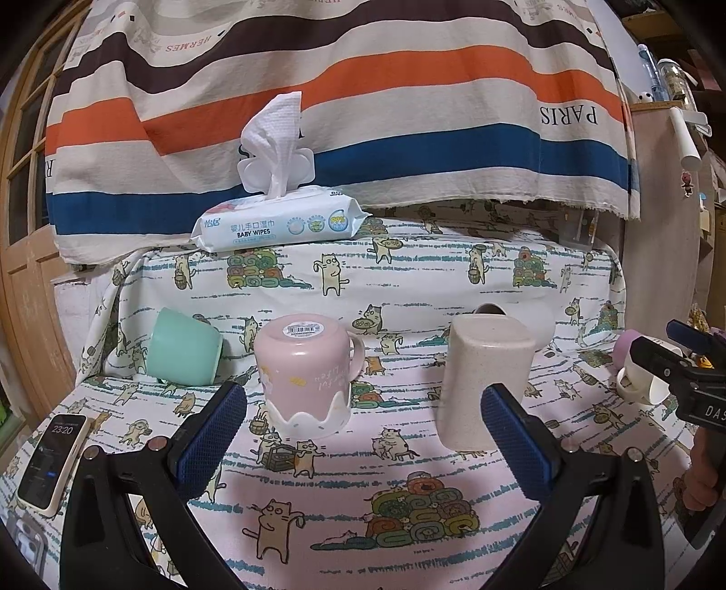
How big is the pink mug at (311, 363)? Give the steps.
Real size ~ 11.4 cm
Opposite edges: (301, 313), (327, 436)
Size in the image = sqrt((327 - 301)**2 + (436 - 313)**2) = 126 px
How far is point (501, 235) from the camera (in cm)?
43.8
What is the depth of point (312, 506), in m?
0.155
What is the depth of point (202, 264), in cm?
31.5
